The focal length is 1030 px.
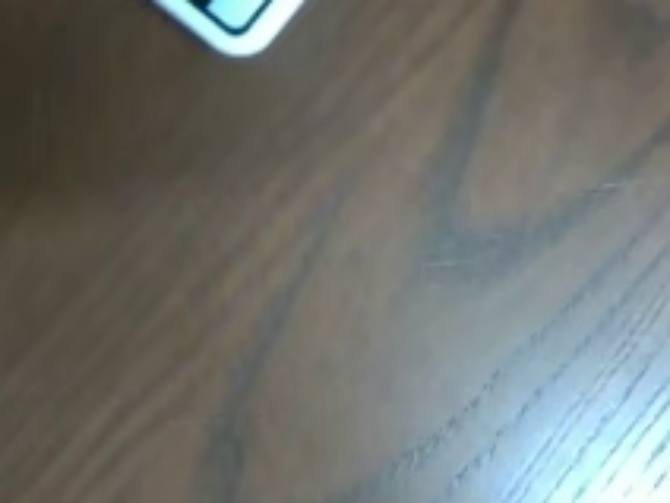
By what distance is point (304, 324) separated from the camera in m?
0.332

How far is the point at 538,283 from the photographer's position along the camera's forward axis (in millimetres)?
332

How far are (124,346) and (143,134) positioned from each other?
0.067 metres

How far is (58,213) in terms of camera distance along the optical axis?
33.1 cm

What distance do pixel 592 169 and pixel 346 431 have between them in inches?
4.56

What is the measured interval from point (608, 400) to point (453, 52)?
4.84 inches

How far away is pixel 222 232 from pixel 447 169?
0.075m

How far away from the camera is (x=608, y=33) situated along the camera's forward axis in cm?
33.2

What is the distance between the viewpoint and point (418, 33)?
0.332 metres

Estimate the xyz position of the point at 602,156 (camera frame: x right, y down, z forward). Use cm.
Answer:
(8.8, -3.1, 33.2)

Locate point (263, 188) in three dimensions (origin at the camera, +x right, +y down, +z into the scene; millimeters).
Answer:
(-22, -21, 332)

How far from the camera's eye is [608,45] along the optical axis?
1.090ft

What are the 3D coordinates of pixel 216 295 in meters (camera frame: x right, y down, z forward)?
(-0.037, 0.013, 0.331)

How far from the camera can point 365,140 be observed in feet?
1.089

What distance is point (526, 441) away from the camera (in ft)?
1.090

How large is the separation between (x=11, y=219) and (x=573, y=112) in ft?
0.605

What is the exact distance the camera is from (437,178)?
33.2cm

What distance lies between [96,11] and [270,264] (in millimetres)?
100
